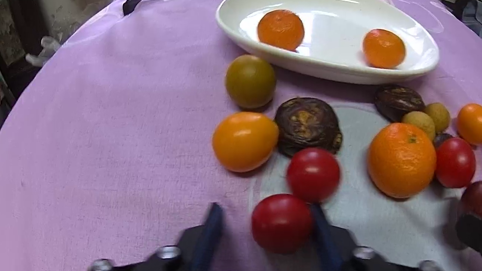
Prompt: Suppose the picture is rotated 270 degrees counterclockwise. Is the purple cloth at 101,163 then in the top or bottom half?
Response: top

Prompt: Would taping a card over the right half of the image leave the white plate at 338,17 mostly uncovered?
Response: no

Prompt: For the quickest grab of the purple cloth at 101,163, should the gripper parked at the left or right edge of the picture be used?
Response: left

